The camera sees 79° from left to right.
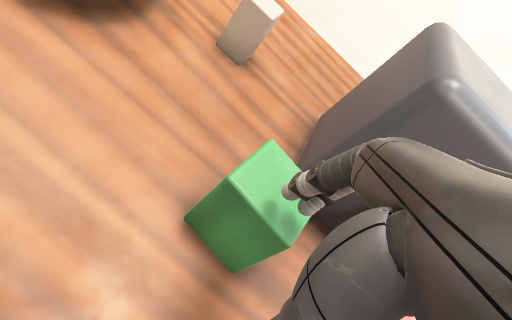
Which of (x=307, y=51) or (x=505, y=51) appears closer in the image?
(x=307, y=51)

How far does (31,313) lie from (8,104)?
13.8cm

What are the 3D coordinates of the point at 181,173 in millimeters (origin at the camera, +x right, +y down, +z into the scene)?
(-63, 11, 261)

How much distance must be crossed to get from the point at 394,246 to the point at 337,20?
1561 mm

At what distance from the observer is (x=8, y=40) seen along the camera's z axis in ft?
0.768

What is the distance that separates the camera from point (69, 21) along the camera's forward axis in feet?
0.900

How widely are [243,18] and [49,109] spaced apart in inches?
8.56

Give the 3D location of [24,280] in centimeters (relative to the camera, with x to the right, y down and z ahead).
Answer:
(-12.8, 6.7, 17.1)

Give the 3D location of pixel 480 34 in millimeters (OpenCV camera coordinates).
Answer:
(916, -512, 1258)

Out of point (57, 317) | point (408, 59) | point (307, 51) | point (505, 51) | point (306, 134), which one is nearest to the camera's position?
point (57, 317)

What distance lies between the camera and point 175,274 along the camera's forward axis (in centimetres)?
21.7

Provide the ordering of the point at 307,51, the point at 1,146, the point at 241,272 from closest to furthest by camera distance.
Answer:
the point at 1,146 < the point at 241,272 < the point at 307,51

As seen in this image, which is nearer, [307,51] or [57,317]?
[57,317]

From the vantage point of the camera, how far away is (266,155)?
0.715ft

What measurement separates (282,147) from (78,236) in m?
0.222

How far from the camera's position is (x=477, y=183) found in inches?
2.46

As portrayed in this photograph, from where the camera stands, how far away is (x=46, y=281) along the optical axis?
0.577ft

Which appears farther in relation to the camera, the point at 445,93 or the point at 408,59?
the point at 408,59

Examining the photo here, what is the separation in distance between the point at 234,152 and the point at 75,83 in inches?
5.80

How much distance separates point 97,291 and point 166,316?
46mm

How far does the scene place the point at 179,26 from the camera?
0.358m

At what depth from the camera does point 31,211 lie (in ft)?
0.618

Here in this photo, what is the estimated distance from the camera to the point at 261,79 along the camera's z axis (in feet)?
1.304
